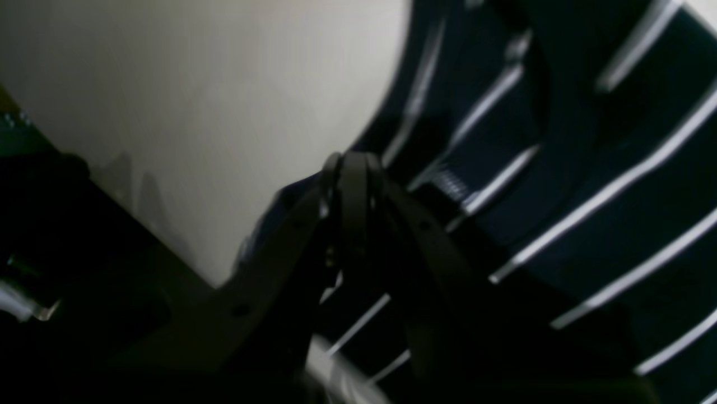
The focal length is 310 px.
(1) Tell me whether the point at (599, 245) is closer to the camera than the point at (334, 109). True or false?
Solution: True.
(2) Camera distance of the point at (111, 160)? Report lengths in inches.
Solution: Roughly 11.9 inches.
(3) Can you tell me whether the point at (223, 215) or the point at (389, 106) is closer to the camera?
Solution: The point at (389, 106).
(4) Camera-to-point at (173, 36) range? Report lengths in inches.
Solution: Roughly 8.9 inches.
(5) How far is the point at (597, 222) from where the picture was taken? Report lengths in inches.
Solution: Roughly 5.7 inches.
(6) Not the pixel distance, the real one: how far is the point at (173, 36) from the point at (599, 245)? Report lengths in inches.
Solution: Roughly 11.9 inches.
